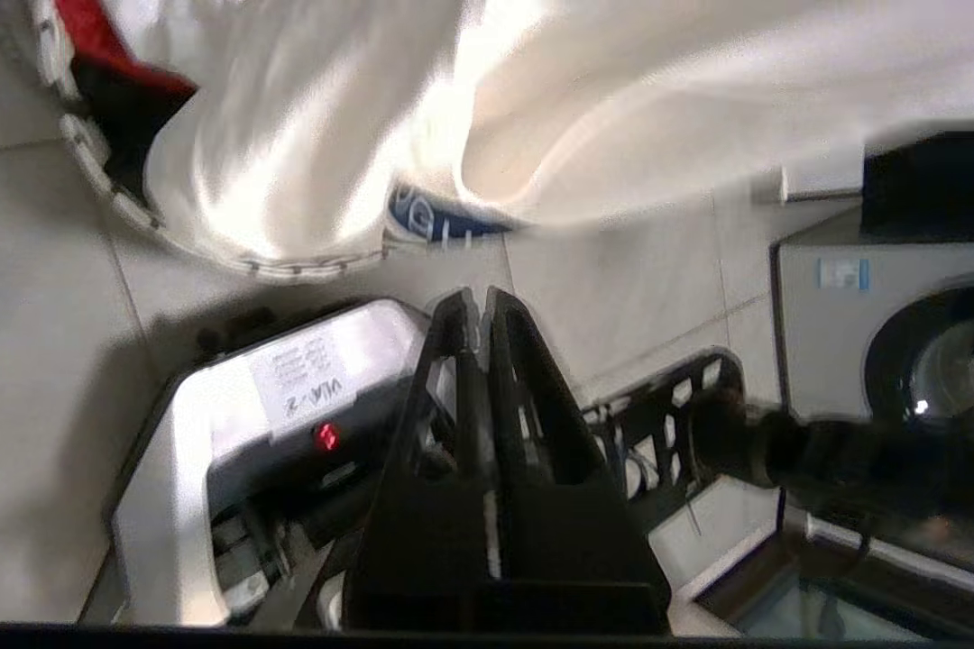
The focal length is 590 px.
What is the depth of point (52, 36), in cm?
45.5
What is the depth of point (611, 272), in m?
1.128
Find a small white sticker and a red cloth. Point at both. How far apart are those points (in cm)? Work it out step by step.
Small white sticker: at (295, 366), depth ≈ 60.2 cm
Red cloth: at (98, 46), depth ≈ 46.9 cm
Difference in the image plane ≈ 29.5 cm
Depth difference = 60.2 − 46.9 = 13.3 cm
Distance = √(difference in the image plane² + depth difference²) = √(29.5² + 13.3²) = 32.4 cm
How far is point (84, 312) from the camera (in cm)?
69.1
